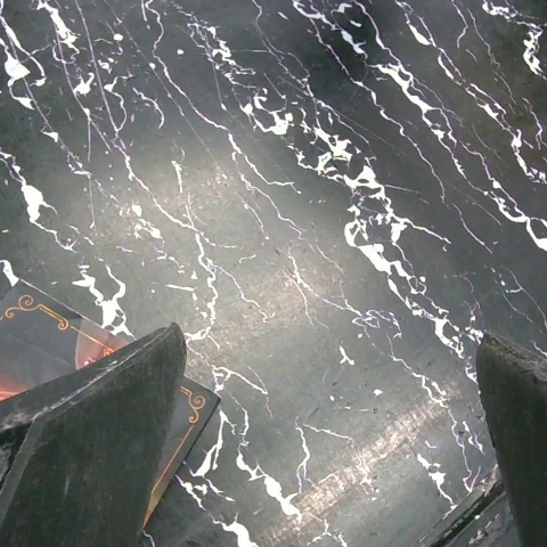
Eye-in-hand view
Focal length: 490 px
The dark booklet @ <8, 353> is to the right of the end effector, true?
no
